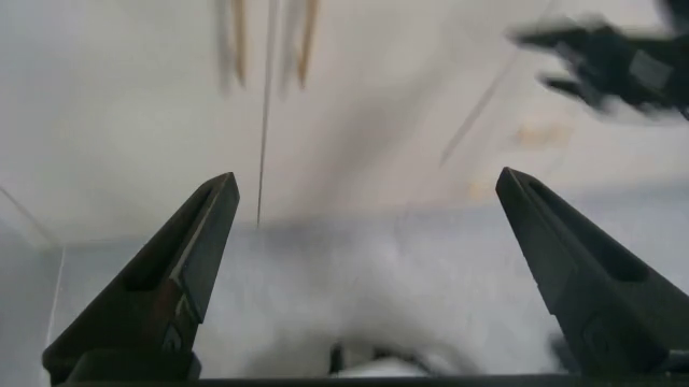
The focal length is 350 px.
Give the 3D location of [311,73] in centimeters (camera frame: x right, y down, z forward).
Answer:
(-4.4, -16.8, 47.5)

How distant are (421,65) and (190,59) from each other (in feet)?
1.018

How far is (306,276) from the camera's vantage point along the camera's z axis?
2.927ft

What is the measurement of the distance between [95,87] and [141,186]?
213mm

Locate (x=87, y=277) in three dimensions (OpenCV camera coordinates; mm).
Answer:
(-560, 176, 758)

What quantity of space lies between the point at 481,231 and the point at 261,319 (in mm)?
713

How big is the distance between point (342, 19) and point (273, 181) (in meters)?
0.338

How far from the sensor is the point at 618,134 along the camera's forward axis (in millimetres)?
868

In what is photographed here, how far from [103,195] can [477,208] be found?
1008 millimetres

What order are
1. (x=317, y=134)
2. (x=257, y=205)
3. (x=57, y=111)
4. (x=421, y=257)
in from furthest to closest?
1. (x=421, y=257)
2. (x=257, y=205)
3. (x=317, y=134)
4. (x=57, y=111)

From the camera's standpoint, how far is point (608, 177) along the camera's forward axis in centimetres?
112.0

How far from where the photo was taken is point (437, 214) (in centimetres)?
109.3

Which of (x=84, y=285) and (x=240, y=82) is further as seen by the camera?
(x=84, y=285)

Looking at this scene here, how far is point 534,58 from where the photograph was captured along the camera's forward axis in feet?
1.826

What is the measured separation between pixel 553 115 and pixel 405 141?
32.7 cm

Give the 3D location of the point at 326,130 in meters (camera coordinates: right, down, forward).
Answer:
(-0.029, -0.111, 0.583)

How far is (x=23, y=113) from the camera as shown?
16.51 inches

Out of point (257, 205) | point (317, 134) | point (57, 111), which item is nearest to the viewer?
point (57, 111)

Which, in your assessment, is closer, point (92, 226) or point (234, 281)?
point (92, 226)

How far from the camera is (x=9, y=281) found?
22.67 inches

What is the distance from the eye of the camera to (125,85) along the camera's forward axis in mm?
420

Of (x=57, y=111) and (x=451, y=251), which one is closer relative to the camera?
(x=57, y=111)

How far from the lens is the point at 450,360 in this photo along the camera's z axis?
86.7 centimetres
